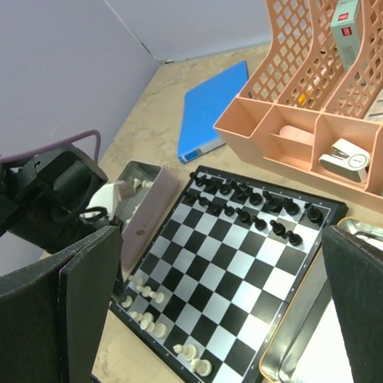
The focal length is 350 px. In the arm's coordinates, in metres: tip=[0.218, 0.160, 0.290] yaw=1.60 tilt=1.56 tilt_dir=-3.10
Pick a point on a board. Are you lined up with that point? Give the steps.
Board: at (219, 239)
Where the gripper would land if lowered straight down: (373, 362)
Gap right in the picture ≈ -0.166 m
Gap up in the picture ≈ 0.181 m
Picture right, in the arm's axes = (cos(yaw), sin(yaw)) = (cos(1.60), sin(1.60)) = (-0.029, 1.000)
Picture up, in the arm's axes = (-sin(yaw), cos(yaw)) = (-1.000, -0.029)
Move = gap right × picture right + gap up × picture up = -0.166 × (-0.029, 1.000) + 0.181 × (-1.000, -0.029) = (-0.176, -0.171) m
Goal = tip + move = (0.218, 0.160) + (-0.176, -0.171) = (0.042, -0.011) m
Length of the move = √((-0.176)² + (-0.171)²) = 0.245 m
Lined up (within 0.02 m)? 0.245 ≥ 0.02, so no
